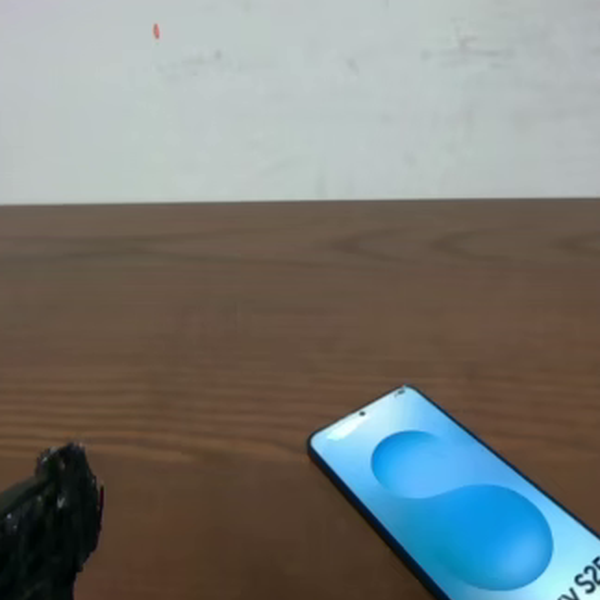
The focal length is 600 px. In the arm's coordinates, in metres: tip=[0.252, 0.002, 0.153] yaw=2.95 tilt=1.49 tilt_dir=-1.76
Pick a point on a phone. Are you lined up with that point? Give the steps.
Phone: pixel (510, 560)
Where the gripper would land if lowered straight down: below the picture
Gap right in the picture ~ 0.061 m
Gap up in the picture ~ 0.098 m
Picture right, in the arm's axes = (cos(yaw), sin(yaw)) = (cos(2.95), sin(2.95)) = (-0.982, 0.190)
Picture up, in the arm's axes = (-sin(yaw), cos(yaw)) = (-0.190, -0.982)
Move = gap right * picture right + gap up * picture up = 0.061 * (-0.982, 0.190) + 0.098 * (-0.190, -0.982) = (-0.079, -0.085) m
Goal = tip + move = (0.252, 0.002) + (-0.079, -0.085) = (0.173, -0.083) m
Distance to move = sqrt((-0.079)**2 + (-0.085)**2) = 0.116 m
Lined up (within 0.02 m)? 0.116 >= 0.02, so no
